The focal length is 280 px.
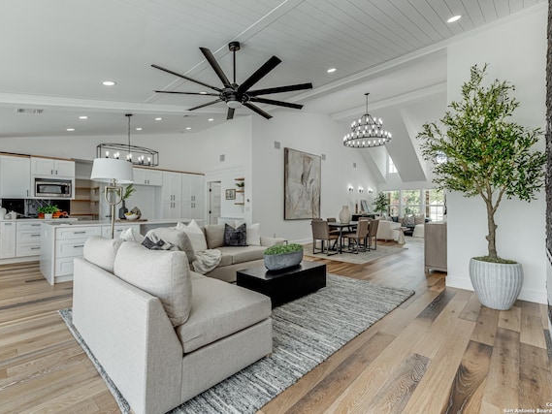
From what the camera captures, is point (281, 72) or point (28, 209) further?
point (28, 209)

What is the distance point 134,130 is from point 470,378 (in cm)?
778

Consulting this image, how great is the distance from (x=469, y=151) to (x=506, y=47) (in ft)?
5.36

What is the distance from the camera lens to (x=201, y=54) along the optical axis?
3549 millimetres

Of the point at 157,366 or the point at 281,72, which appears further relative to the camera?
the point at 281,72

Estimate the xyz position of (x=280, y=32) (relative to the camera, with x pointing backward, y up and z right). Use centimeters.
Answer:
(-325, 204, 6)

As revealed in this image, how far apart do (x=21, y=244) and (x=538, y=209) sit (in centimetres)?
852

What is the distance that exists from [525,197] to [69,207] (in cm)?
857

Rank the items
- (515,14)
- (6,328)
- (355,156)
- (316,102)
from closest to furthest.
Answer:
(6,328)
(515,14)
(316,102)
(355,156)

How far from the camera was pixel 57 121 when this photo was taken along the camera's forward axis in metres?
5.31

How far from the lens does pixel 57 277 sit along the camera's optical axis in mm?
4144

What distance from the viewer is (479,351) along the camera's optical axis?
2213 mm

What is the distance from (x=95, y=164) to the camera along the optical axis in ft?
11.8

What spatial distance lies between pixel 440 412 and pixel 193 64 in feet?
14.2

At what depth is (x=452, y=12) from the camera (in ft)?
10.6

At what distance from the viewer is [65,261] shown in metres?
4.19

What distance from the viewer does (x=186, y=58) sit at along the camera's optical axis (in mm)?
3614

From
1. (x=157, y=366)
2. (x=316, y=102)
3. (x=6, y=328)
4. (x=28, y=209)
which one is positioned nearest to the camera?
(x=157, y=366)

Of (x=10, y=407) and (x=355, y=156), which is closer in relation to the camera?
(x=10, y=407)

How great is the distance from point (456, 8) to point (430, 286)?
3495 mm

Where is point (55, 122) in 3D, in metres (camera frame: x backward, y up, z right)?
(-5.36, 1.62, -4.22)

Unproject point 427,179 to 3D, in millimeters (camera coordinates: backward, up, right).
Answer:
(-12336, 1204, 6706)

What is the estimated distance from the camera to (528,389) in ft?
5.78
